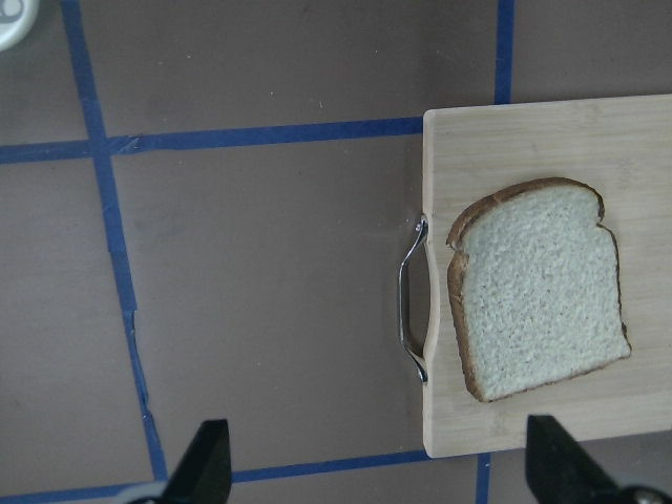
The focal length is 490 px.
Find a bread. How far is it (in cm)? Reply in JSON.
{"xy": [536, 293], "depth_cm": 30.5}
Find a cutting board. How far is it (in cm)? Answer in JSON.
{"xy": [610, 144], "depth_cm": 29.0}
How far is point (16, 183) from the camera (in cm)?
27.8
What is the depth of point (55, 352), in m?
0.310
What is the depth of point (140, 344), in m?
0.314
